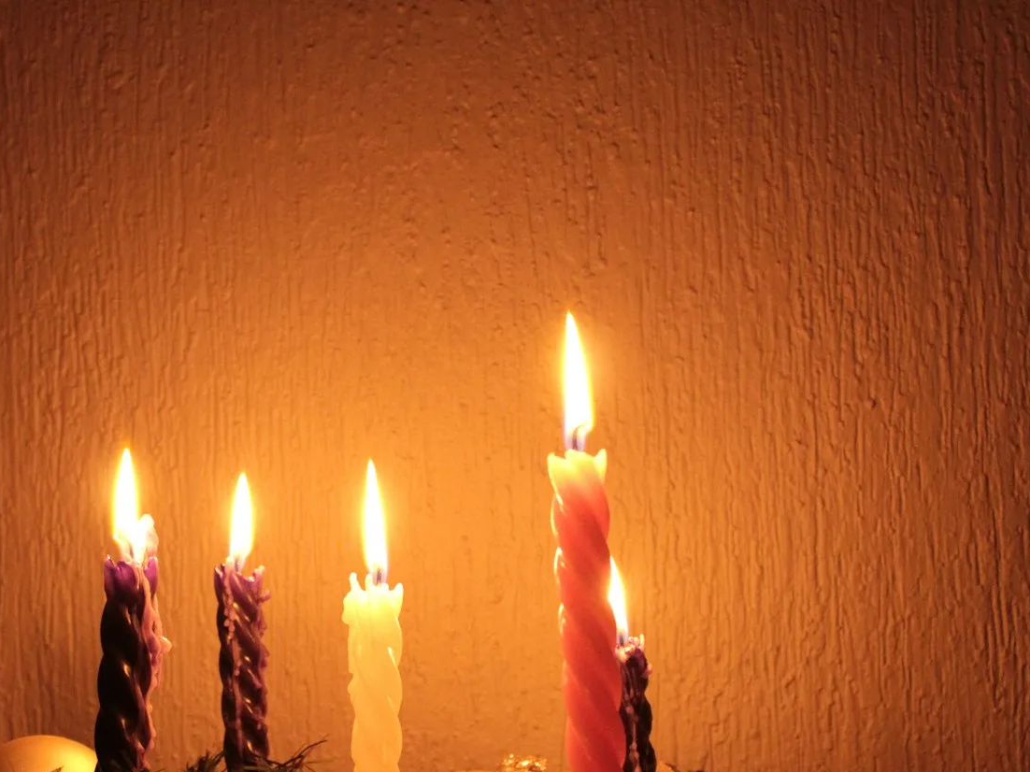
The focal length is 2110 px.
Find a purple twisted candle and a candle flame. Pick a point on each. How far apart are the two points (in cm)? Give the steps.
Purple twisted candle: pixel (127, 638), depth ≈ 70.6 cm
Candle flame: pixel (576, 389), depth ≈ 62.4 cm
Difference in the image plane ≈ 16.1 cm
Depth difference = 70.6 − 62.4 = 8.2 cm
Total distance = √(difference in the image plane² + depth difference²) = √(16.1² + 8.2²) = 18.1 cm
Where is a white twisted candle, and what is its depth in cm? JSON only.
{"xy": [376, 688], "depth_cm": 71.6}
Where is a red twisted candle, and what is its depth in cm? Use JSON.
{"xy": [588, 652], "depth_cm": 61.0}
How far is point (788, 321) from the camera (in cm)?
84.0
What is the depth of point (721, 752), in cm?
85.2
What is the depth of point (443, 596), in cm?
86.8
